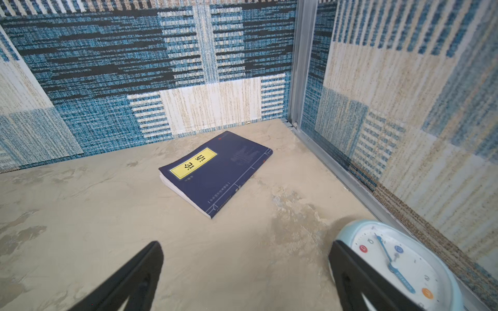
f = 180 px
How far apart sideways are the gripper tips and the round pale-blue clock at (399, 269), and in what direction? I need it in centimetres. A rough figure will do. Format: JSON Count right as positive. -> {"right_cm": 15}
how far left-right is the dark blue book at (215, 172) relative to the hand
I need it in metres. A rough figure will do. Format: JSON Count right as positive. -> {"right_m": -0.06}
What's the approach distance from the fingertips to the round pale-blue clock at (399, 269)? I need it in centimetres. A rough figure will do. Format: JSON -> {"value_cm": 4}
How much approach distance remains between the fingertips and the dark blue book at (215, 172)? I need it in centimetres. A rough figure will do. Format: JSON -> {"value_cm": 22}
